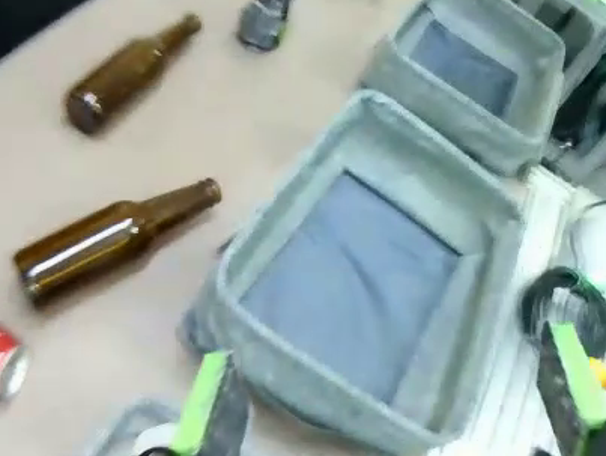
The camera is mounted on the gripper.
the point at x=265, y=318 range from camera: 18.3 inches.
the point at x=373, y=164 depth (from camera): 22.2 inches.
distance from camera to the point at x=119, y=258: 17.0 inches.
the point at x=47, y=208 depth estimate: 18.4 inches.
